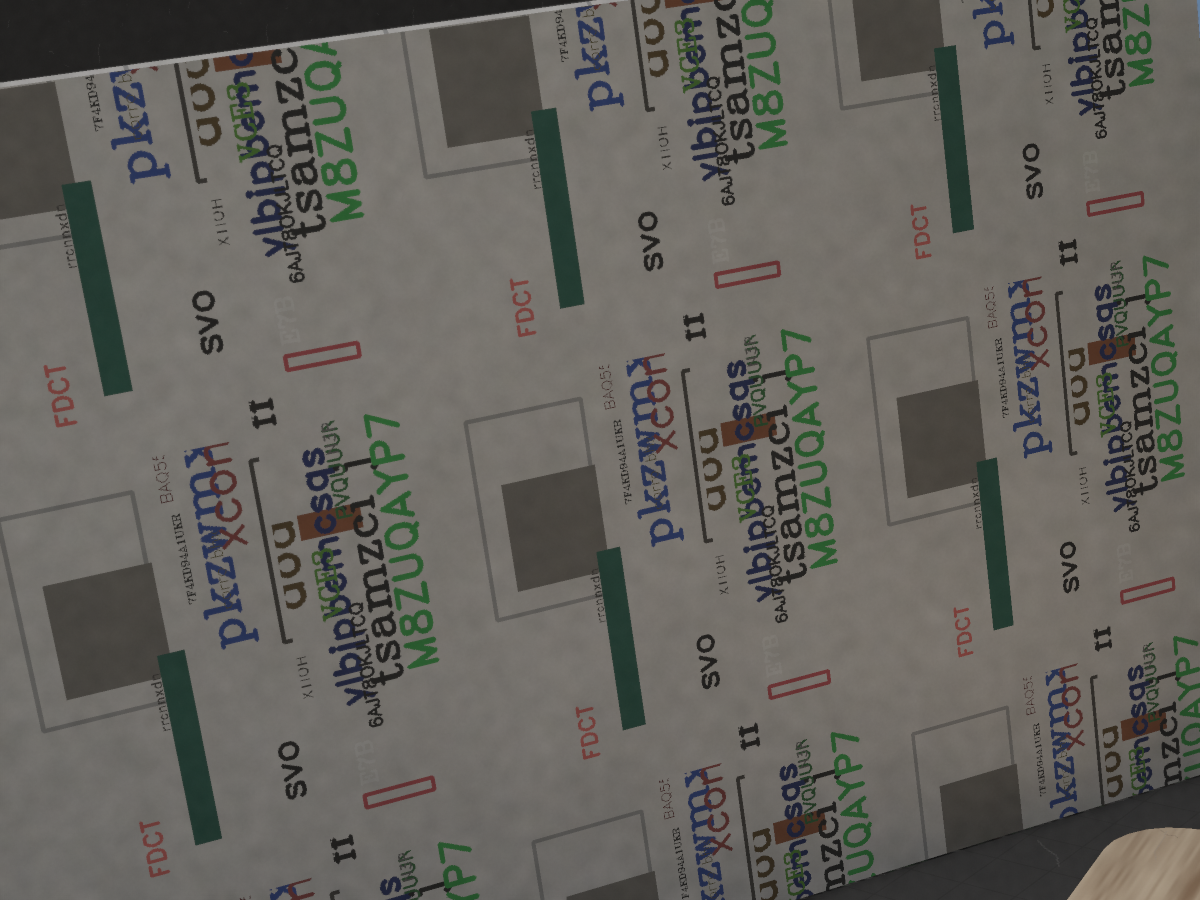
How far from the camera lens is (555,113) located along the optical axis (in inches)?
13.53

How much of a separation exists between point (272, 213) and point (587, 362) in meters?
0.066

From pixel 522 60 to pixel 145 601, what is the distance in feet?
0.390

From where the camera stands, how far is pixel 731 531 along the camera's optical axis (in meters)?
0.369

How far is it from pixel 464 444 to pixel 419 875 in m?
0.084

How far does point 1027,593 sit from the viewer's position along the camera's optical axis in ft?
1.296

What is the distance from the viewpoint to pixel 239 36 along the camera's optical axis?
545mm

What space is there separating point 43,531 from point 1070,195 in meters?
0.213

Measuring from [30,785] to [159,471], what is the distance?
60mm

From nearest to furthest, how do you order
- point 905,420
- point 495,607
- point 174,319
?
point 174,319 < point 495,607 < point 905,420

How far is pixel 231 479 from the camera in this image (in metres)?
0.333

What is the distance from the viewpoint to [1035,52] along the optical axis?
37.6cm

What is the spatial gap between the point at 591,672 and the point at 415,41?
4.89 inches

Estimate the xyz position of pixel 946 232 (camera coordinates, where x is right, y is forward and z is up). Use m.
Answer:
(0.070, 0.375, 0.044)

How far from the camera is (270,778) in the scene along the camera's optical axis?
0.344 meters

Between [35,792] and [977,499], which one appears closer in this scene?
[35,792]

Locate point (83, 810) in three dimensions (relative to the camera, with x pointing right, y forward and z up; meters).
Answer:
(-0.092, 0.333, -0.064)

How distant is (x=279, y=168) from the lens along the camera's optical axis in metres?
0.328

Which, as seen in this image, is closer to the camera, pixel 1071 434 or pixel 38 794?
pixel 38 794

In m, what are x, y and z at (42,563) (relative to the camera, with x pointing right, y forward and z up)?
(-0.097, 0.324, -0.020)

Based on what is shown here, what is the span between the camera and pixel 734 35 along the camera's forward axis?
0.353 meters

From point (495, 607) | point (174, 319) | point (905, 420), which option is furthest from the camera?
point (905, 420)

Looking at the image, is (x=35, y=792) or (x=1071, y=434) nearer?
(x=35, y=792)
